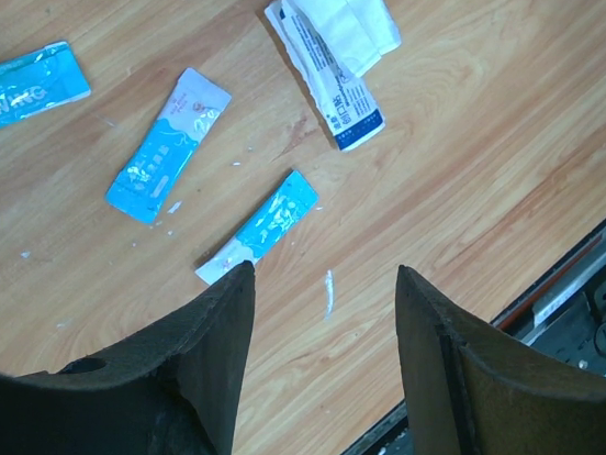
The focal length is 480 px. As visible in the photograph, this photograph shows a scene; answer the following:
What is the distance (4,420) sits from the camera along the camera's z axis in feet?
0.13

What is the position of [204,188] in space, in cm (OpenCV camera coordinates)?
(-5.0, -2.0, 24.6)

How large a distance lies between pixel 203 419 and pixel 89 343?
0.19 meters

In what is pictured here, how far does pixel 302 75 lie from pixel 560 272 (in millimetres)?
263

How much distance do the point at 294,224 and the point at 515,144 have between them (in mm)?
159

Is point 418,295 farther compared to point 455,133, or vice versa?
point 455,133

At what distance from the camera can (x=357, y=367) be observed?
0.32 m

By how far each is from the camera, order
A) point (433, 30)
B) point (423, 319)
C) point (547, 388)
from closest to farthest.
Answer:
point (547, 388) → point (423, 319) → point (433, 30)

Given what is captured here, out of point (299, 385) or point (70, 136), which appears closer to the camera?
point (70, 136)

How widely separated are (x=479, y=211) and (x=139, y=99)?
219 millimetres

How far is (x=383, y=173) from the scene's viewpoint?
0.28 meters

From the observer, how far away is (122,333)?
0.26 m

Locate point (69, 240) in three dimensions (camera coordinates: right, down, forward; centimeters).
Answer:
(-11.1, 0.6, 23.2)

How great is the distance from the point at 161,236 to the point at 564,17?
0.28 m

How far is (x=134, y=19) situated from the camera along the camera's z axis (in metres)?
0.21

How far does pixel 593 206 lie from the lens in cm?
34.9

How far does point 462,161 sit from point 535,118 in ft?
0.20

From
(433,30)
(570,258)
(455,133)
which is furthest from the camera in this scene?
(570,258)

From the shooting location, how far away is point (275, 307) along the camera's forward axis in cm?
28.1

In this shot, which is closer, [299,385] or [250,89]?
[250,89]

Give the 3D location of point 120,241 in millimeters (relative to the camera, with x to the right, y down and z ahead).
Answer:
(-90, 7, 240)

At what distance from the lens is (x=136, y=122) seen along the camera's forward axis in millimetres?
225

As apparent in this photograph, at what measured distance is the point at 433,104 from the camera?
0.28 metres
